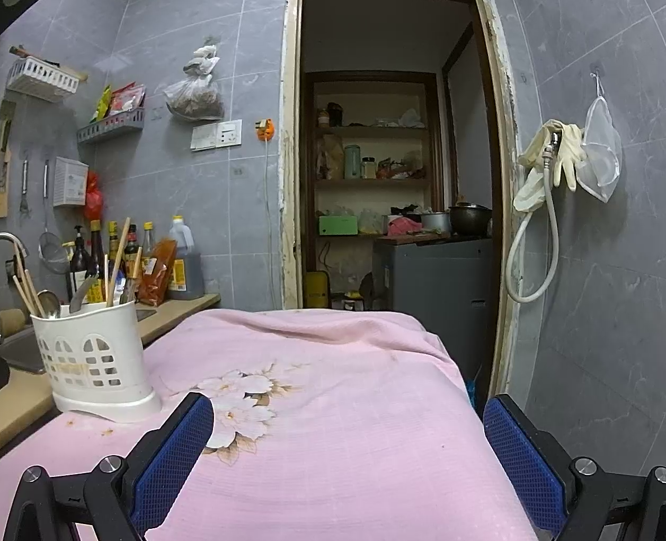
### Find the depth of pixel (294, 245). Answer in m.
0.991 meters

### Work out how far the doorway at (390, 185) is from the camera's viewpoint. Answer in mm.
2227 millimeters

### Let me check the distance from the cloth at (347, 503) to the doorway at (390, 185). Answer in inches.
87.1 inches

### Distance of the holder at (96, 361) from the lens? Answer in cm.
27.3 centimeters

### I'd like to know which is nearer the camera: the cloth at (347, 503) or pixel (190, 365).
The cloth at (347, 503)

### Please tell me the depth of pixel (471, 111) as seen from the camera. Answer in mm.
1539 millimeters

